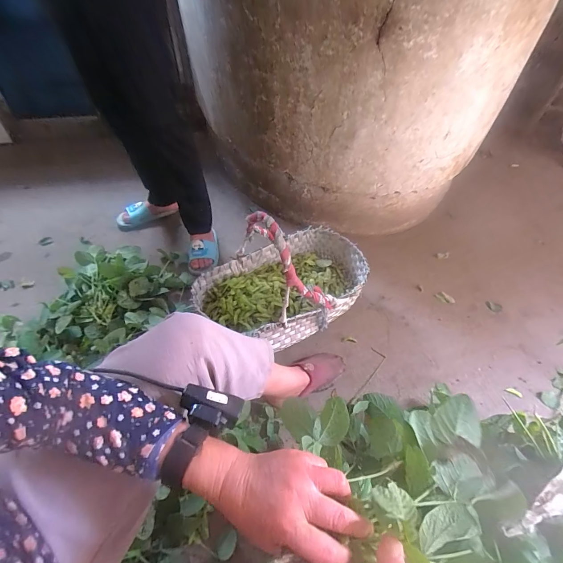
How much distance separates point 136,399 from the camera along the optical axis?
1.122 ft

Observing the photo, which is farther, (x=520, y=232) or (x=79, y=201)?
(x=79, y=201)

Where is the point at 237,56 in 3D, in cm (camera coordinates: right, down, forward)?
(-14.4, -72.8, 101.3)

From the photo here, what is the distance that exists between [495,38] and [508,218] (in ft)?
2.695

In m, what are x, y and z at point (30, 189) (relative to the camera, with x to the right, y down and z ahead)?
(-1.399, -0.512, 1.741)

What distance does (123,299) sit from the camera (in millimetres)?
867

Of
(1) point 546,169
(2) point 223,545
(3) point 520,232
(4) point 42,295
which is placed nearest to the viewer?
(2) point 223,545

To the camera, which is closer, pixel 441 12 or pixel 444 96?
pixel 441 12

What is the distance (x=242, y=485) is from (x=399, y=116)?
0.940m

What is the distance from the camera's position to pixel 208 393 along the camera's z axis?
1.171 ft

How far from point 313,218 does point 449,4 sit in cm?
69.5

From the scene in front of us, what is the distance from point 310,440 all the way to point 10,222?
1781 mm

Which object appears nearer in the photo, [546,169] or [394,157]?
[394,157]

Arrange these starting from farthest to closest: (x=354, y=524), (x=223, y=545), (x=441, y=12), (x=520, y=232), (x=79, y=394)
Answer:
(x=520, y=232) → (x=441, y=12) → (x=223, y=545) → (x=79, y=394) → (x=354, y=524)

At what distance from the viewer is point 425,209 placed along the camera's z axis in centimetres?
128.3

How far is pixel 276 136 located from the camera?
1.044m

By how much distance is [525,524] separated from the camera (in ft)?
1.563

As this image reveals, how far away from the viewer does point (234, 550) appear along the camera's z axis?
0.582m

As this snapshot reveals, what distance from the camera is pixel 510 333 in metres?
0.932

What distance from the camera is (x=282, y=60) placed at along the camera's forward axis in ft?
2.926

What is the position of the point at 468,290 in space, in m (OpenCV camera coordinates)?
(0.627, 0.029, 1.046)

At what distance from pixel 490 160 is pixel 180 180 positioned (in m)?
1.694

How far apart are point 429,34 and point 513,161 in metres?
1.395
